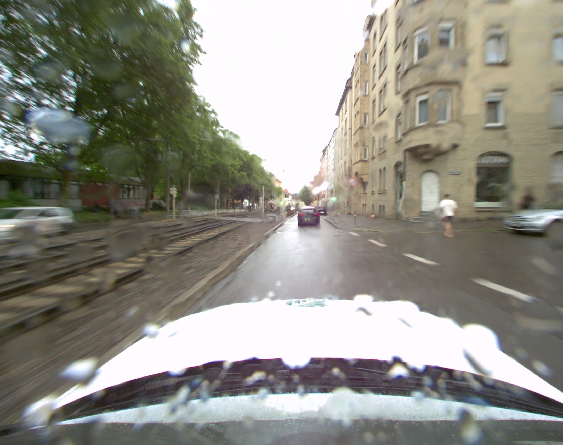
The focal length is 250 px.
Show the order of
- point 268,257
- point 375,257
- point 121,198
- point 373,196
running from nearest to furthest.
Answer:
point 375,257 < point 268,257 < point 373,196 < point 121,198

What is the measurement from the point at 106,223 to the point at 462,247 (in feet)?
80.7

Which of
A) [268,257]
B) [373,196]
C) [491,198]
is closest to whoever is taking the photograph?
[268,257]

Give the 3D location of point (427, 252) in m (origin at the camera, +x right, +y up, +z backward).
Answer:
(4.42, -0.88, -7.39)

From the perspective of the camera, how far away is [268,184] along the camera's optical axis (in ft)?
246

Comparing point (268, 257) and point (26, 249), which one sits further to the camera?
point (26, 249)

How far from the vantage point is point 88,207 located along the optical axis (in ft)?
102

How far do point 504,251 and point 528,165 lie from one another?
967 centimetres

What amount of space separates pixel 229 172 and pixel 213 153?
10414 millimetres

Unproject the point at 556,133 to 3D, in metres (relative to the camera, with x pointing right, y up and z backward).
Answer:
(14.74, 4.65, -12.01)

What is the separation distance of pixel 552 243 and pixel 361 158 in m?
19.4

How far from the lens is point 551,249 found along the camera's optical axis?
657cm

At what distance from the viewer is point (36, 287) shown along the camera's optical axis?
553 cm

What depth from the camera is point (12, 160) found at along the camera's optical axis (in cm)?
2576

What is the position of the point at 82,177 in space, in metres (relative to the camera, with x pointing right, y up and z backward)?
(-21.58, 4.99, -29.51)

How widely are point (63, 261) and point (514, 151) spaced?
65.5 ft

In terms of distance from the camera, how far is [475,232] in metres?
10.5

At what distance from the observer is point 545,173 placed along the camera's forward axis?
12300 millimetres

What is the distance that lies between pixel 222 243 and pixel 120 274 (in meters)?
4.60

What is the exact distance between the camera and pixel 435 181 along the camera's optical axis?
1388 centimetres

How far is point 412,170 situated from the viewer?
14.6 meters

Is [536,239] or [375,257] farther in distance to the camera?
[536,239]

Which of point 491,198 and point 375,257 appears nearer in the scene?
point 375,257
